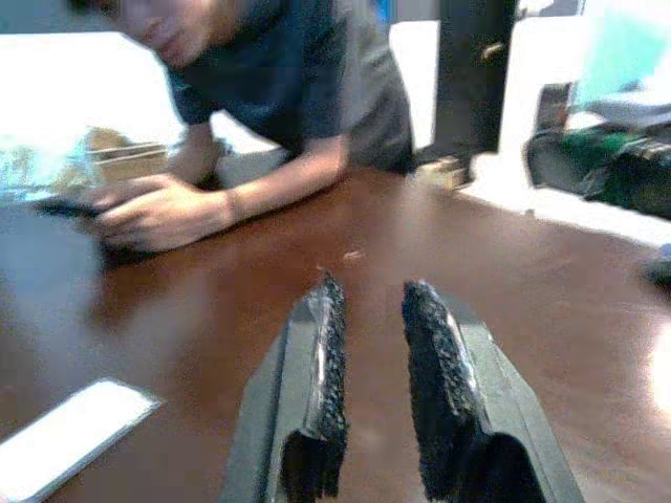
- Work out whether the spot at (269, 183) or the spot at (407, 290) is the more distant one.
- That's the spot at (269, 183).
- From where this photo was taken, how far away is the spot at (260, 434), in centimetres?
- Depth: 6.7 cm.
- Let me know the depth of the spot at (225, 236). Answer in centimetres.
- It's about 54.1 cm away.
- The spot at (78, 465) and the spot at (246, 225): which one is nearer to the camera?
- The spot at (78, 465) sits closer.
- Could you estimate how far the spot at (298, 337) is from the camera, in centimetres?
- The camera is 8.3 cm from the spot at (298, 337).
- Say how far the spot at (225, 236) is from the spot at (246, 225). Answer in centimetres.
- Roughly 4.2 cm.
